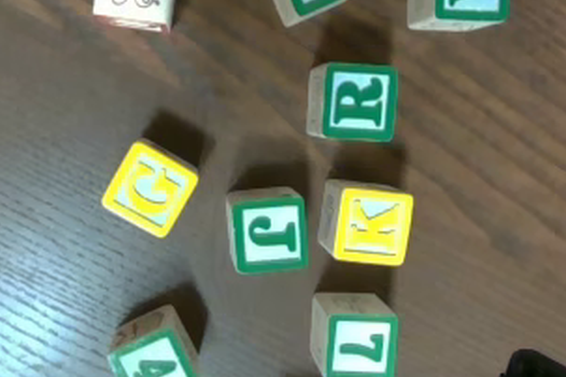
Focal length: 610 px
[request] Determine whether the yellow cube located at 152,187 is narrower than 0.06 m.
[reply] yes
